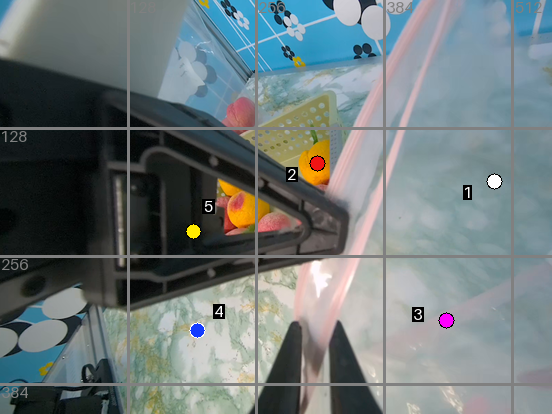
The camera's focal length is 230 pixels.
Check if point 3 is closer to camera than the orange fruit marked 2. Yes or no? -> Yes
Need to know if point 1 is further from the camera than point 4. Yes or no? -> No
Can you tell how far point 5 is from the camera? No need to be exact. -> 10 cm
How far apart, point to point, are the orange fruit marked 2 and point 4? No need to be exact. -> 31 cm
